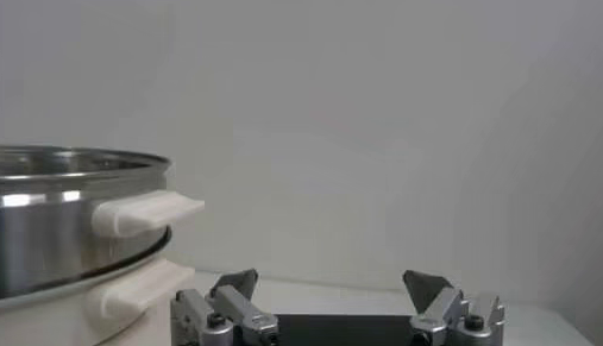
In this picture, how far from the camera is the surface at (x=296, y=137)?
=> 655 mm or so.
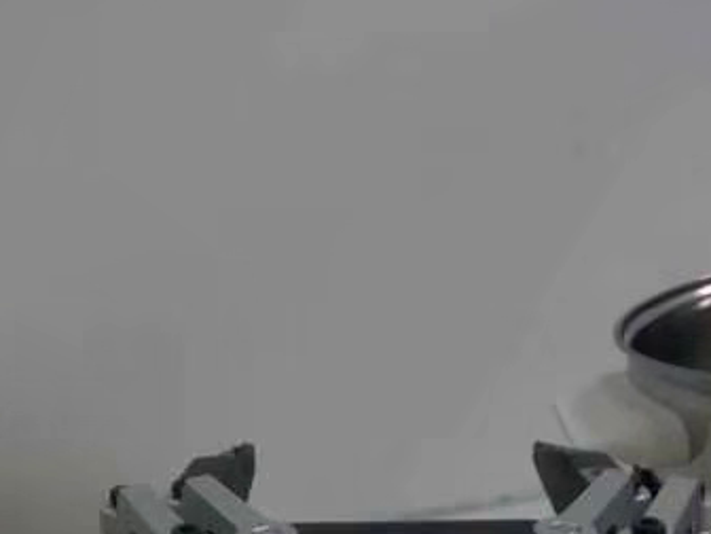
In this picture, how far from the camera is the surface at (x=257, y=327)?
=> 698 mm or so.
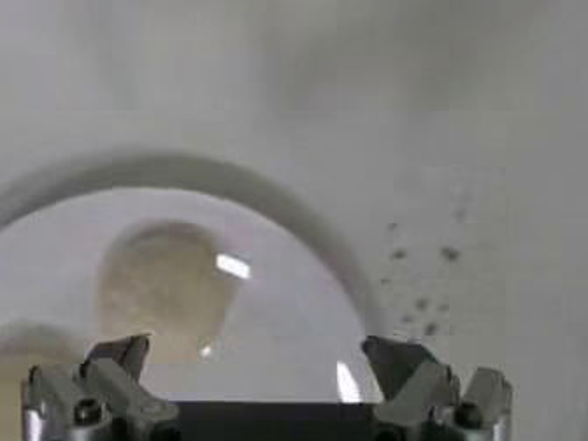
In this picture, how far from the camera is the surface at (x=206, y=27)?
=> 379 mm or so.
